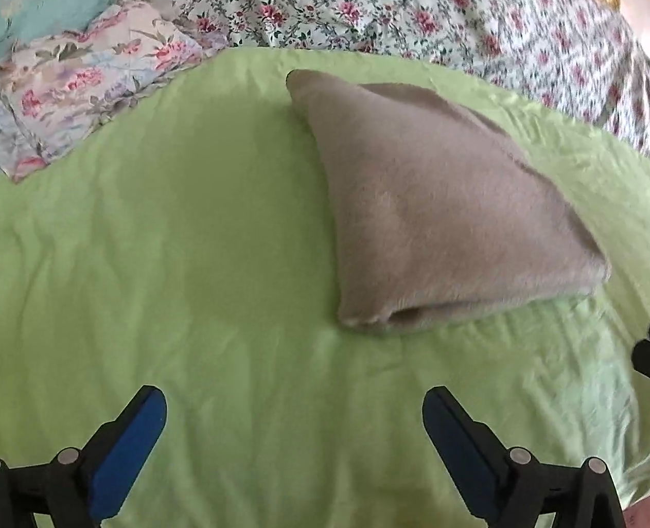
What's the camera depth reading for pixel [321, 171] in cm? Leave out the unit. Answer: 27.5
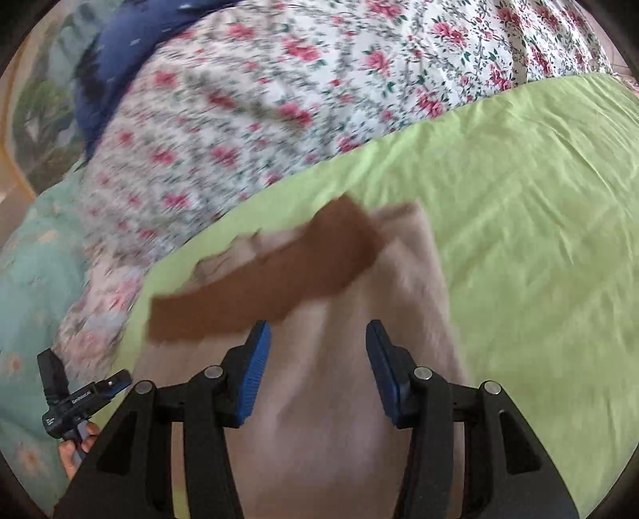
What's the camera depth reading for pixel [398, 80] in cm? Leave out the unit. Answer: 26.7
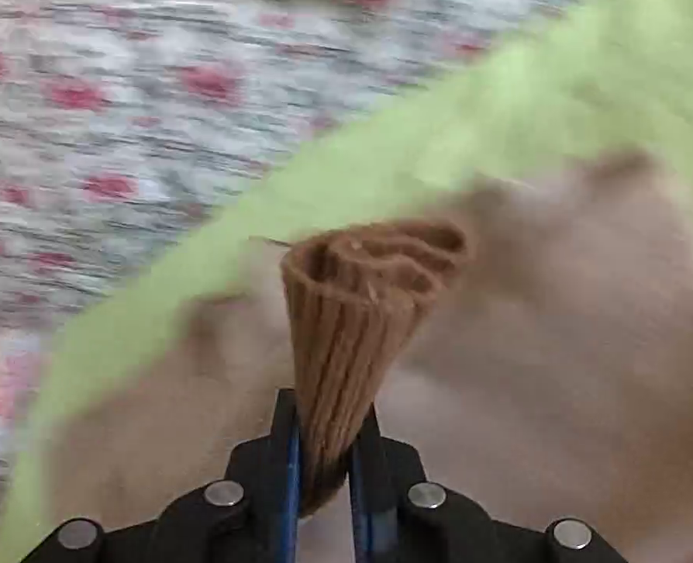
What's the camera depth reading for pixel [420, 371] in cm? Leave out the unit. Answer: 22.2
